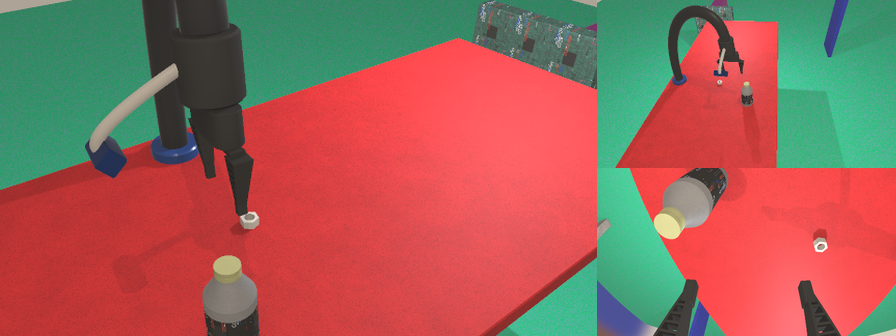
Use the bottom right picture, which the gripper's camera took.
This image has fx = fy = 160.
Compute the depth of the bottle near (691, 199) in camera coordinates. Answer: Around 0.149 meters
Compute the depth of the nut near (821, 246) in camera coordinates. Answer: Around 0.301 meters
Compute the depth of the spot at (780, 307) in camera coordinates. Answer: Around 0.493 meters
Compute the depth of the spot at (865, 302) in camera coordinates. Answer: Around 0.444 meters
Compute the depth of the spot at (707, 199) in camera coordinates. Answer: Around 0.162 meters
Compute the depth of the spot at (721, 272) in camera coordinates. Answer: Around 0.401 meters
